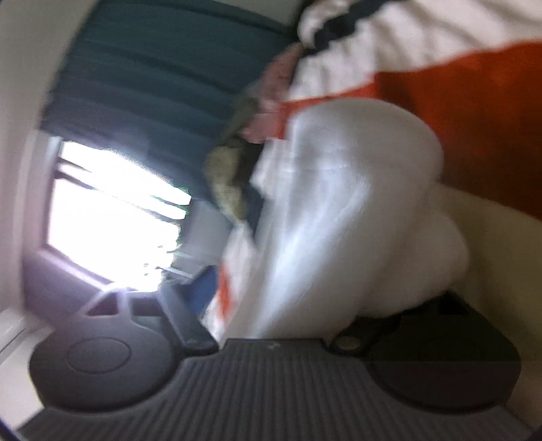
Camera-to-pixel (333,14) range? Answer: 0.38 meters
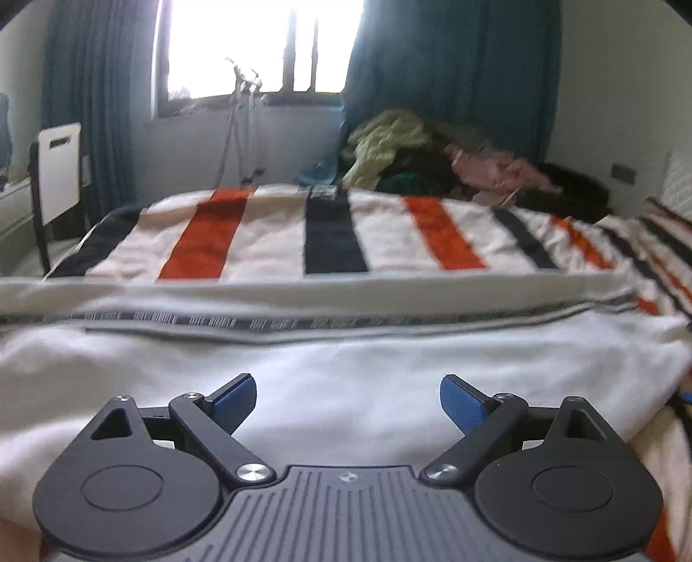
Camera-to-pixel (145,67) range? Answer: 1.14 meters
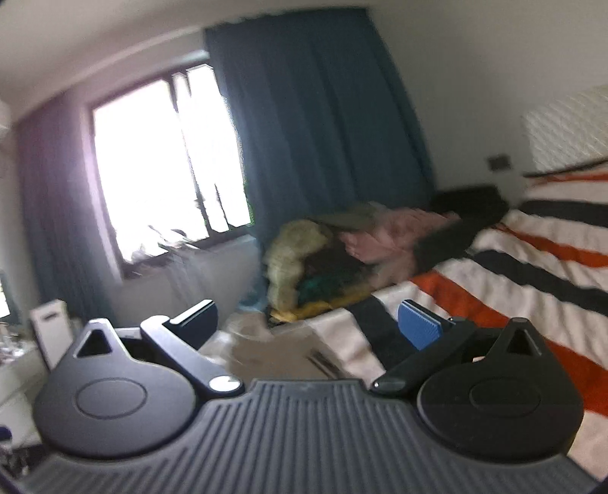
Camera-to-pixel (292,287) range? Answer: 1.40 meters
